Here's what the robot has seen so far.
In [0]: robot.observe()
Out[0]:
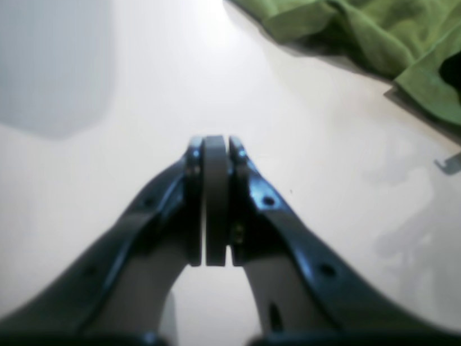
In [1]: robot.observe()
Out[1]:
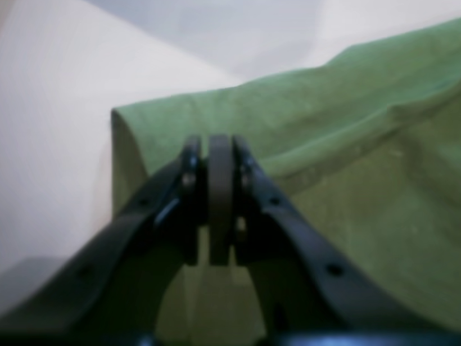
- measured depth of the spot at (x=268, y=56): 18 centimetres
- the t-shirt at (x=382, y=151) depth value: 17 centimetres
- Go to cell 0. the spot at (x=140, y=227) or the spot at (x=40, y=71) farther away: the spot at (x=40, y=71)
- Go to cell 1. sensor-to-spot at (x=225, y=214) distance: 10 centimetres
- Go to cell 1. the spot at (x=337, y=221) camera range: 16 centimetres
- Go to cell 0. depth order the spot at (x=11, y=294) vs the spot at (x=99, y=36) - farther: the spot at (x=99, y=36)
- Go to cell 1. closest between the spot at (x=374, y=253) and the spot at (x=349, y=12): the spot at (x=374, y=253)
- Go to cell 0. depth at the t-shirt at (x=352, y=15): 28 centimetres
